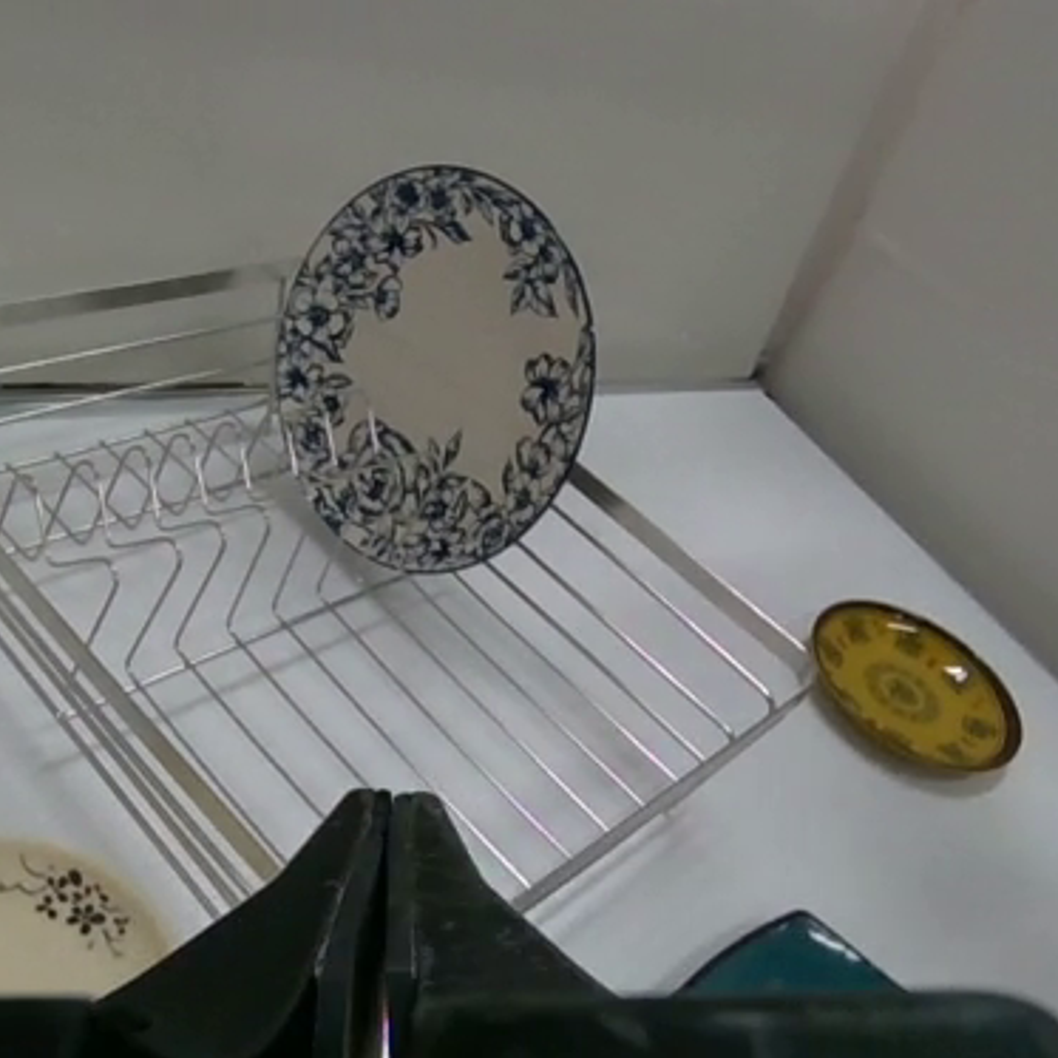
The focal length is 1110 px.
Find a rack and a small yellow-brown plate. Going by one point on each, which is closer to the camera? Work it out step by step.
Rack: at (78, 452), depth ≈ 66.2 cm
Small yellow-brown plate: at (897, 673), depth ≈ 75.2 cm
Depths: 66.2 < 75.2
Closer: rack
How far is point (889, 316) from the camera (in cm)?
93.2
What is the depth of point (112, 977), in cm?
44.0
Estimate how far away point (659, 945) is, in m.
0.540
